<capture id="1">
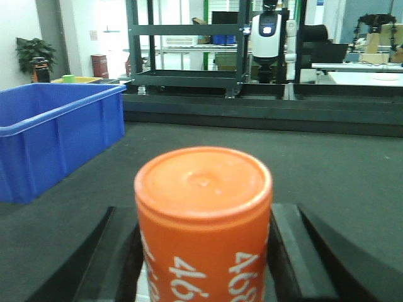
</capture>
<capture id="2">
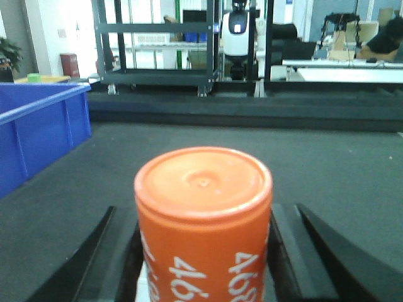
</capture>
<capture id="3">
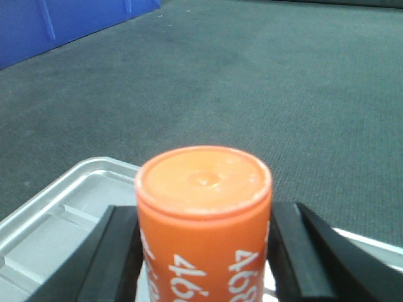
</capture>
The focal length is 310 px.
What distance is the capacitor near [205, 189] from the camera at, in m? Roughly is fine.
0.09 m.
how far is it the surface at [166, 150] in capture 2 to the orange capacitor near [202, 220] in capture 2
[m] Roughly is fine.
0.82 m.
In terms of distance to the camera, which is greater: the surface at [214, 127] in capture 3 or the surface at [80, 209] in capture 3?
The surface at [214, 127] in capture 3.
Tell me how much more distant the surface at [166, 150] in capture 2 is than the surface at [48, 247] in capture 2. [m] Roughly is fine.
0.38 m.
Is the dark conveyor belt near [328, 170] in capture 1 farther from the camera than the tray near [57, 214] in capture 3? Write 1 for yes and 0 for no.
1
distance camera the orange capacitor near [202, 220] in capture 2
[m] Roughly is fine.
0.08 m.
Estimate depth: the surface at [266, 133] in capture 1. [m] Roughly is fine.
1.04 m.
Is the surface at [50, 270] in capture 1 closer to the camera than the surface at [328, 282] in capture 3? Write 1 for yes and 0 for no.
0
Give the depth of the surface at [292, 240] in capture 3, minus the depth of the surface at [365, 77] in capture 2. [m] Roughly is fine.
-2.17 m.
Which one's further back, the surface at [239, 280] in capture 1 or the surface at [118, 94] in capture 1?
The surface at [118, 94] in capture 1.
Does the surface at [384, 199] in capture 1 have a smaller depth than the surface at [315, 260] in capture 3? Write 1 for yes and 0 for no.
0
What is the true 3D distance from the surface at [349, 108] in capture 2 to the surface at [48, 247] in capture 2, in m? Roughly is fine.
0.92 m.
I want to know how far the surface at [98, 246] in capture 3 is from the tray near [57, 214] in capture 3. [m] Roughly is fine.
0.13 m.
